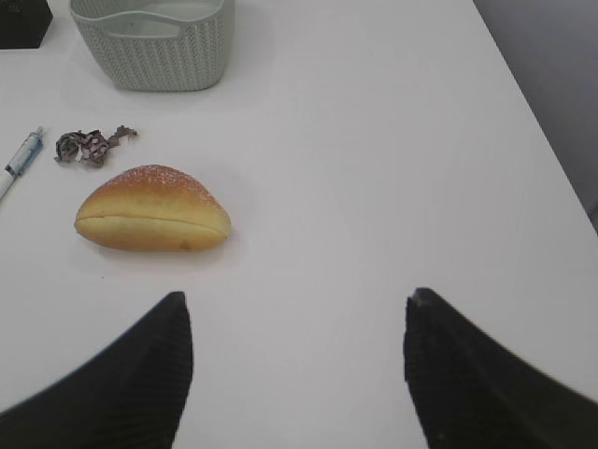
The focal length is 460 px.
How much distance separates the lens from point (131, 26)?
42.8 centimetres

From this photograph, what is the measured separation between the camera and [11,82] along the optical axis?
1.643 feet

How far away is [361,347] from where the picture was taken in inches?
13.34

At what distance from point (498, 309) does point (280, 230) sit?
186 mm

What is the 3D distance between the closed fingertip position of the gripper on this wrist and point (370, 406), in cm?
22.8

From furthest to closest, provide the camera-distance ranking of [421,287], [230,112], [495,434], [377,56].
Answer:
[377,56] > [230,112] > [421,287] > [495,434]

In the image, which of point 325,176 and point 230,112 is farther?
point 230,112

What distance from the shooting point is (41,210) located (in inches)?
15.85

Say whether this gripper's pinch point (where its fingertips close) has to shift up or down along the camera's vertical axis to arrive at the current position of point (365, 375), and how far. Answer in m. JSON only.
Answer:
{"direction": "down", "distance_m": 0.094}

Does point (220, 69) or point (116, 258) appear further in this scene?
point (220, 69)

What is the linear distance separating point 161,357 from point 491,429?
62 mm

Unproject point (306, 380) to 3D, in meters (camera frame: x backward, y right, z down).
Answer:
(-0.324, 0.003, 0.122)

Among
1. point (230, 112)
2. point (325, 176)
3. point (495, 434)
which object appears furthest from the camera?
point (230, 112)

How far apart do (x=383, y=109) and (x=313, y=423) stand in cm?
32.2

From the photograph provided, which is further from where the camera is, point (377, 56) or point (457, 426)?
point (377, 56)

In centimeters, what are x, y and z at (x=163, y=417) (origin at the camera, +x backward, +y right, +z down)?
(-9.7, -2.9, 4.4)

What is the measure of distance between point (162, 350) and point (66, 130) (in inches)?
17.15

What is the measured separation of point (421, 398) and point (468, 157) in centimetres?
38.6

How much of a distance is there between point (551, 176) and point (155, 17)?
1.309 feet

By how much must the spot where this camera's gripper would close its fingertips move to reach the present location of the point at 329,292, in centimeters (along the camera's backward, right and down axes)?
(-24.4, 2.4, 4.2)

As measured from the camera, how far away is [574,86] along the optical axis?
52.7cm

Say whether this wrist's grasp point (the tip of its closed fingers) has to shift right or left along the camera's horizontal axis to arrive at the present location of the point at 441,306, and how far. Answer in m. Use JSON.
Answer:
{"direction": "right", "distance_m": 0.033}

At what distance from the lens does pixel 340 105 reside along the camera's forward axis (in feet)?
1.636

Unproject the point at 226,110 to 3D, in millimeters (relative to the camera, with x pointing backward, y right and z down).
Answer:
(-490, -79, -103)

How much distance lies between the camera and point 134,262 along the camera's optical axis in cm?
37.7

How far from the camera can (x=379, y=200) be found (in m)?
0.422

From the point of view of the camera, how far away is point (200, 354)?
33.4cm
